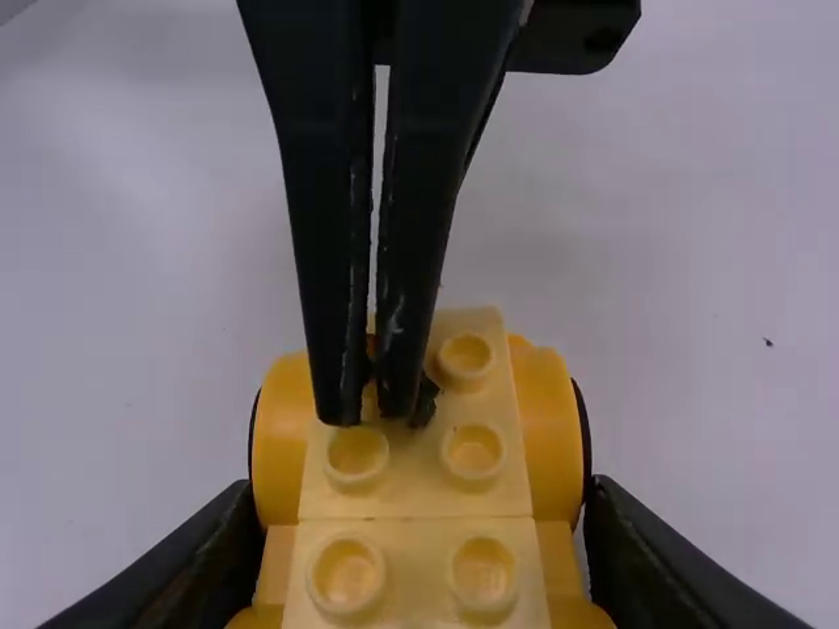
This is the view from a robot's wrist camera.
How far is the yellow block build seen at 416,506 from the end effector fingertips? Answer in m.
0.029 m
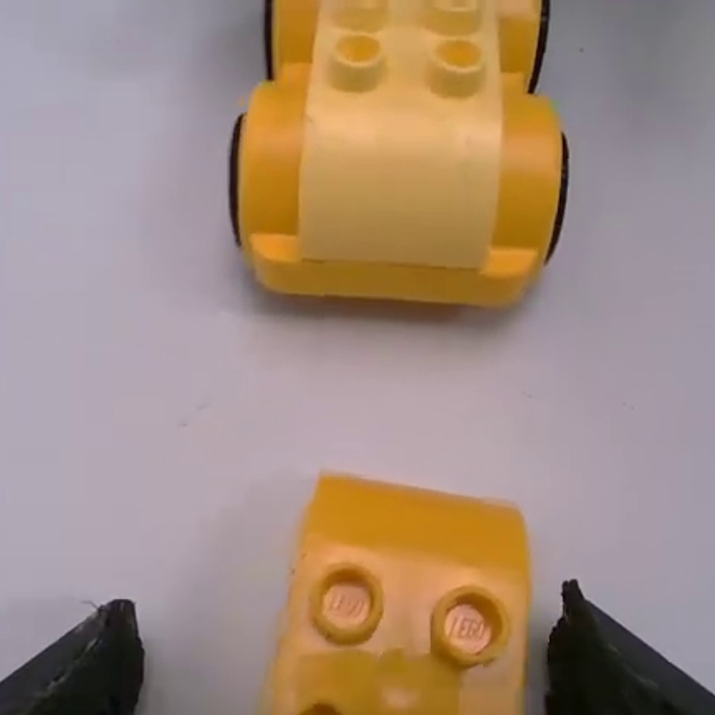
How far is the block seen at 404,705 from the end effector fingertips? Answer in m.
0.019 m
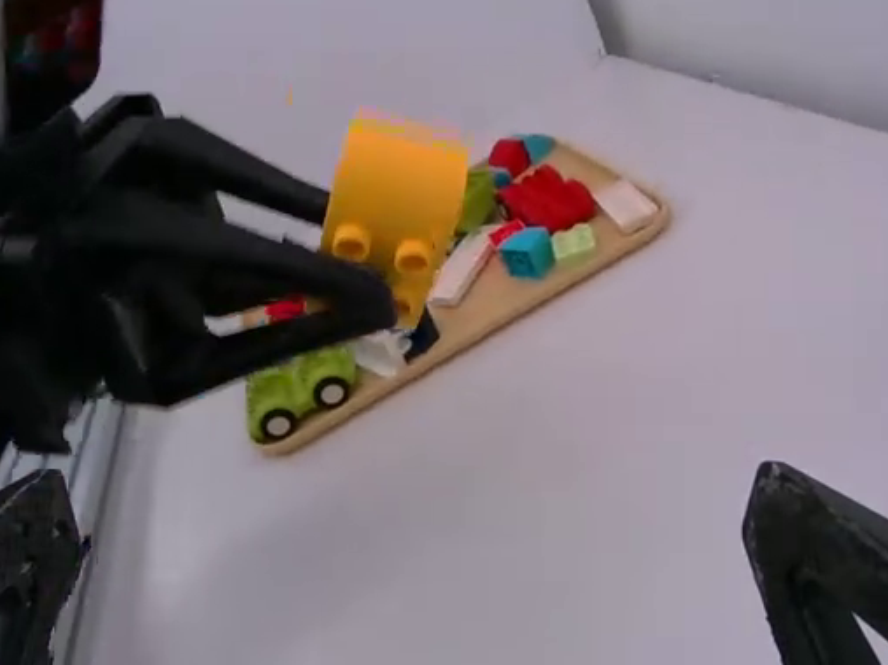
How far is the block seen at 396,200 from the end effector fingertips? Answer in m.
0.090 m
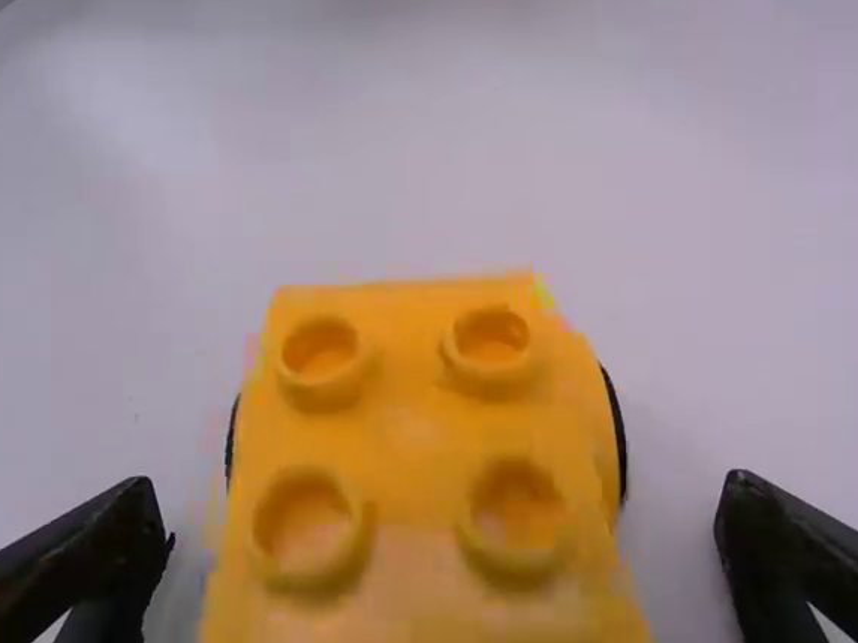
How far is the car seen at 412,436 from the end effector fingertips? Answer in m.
0.029 m
